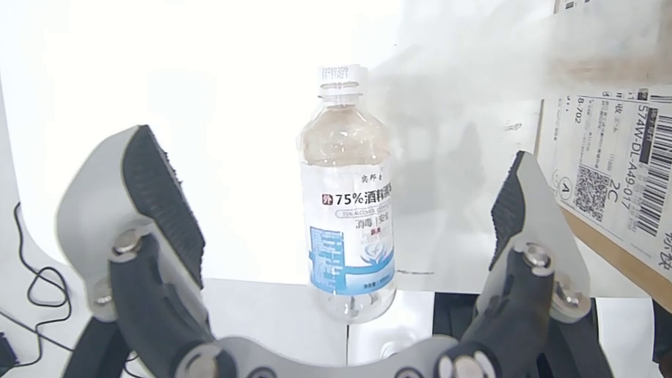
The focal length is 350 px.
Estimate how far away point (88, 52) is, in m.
0.278
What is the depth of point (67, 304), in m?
1.025
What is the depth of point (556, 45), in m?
0.247
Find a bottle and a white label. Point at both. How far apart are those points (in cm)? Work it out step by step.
Bottle: pixel (343, 146), depth ~ 21.4 cm
White label: pixel (347, 202), depth ~ 21.5 cm
Gap across the image ~ 3.5 cm
Depth gap = 21.5 - 21.4 = 0.1 cm
Distance = sqrt(gap across the image**2 + depth gap**2) = sqrt(3.5**2 + 0.1**2) = 3.5 cm
